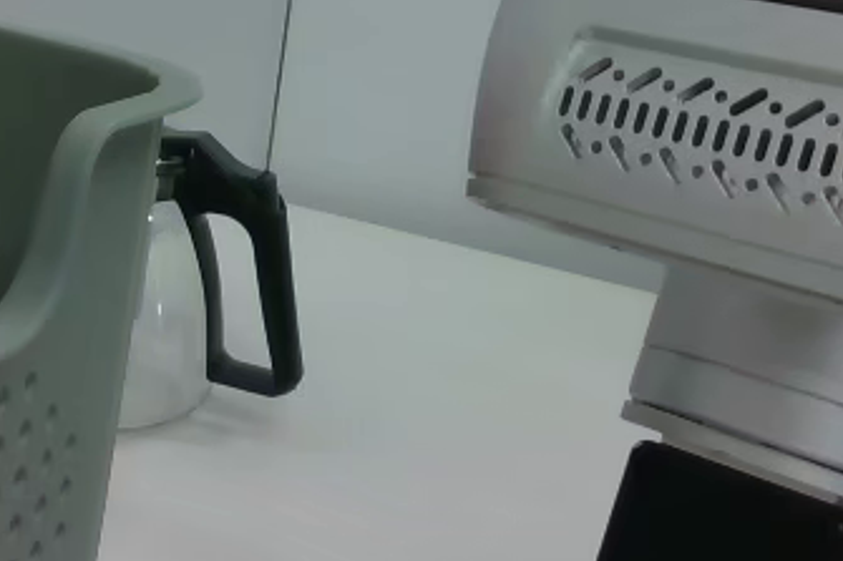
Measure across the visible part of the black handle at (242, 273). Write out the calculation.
Actual size ≈ 11.2 cm
Edges: (209, 134), (272, 396)
Size in the image = √((272 - 209)² + (396 - 134)²) = 269 px
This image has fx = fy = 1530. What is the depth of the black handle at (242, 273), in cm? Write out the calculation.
Distance from the camera = focal length · actual size / size in the image = 1530 · 11.2 / 269 = 63.7 cm
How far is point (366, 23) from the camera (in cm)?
98.3
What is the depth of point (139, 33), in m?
0.85
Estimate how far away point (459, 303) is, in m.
0.83
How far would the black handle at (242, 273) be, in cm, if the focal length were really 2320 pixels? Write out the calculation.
Distance from the camera = focal length · actual size / size in the image = 2320 · 11.2 / 269 = 96.6 cm
